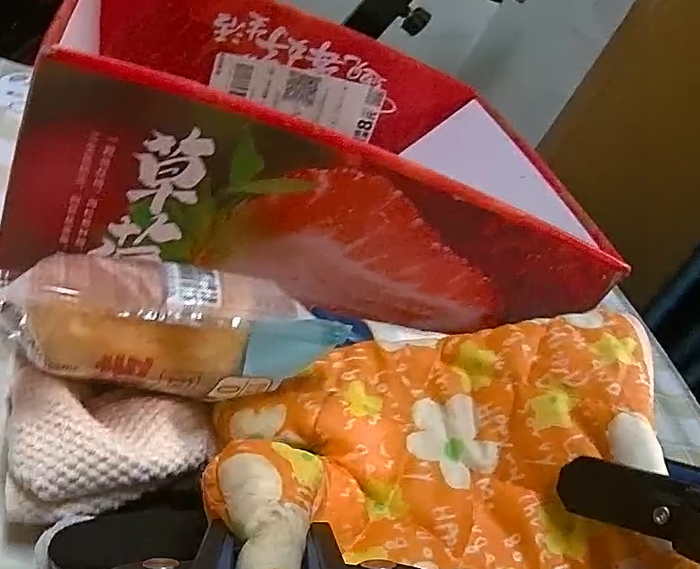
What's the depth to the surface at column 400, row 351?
Depth: 24.0 cm.
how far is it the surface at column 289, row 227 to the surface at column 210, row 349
~8.6 cm
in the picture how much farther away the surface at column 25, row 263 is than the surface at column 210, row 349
Close to 5.1 cm.
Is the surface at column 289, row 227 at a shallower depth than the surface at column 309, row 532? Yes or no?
No.
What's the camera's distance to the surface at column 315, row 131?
24.8 cm.
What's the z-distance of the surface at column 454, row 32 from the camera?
Maybe 134.3 cm.
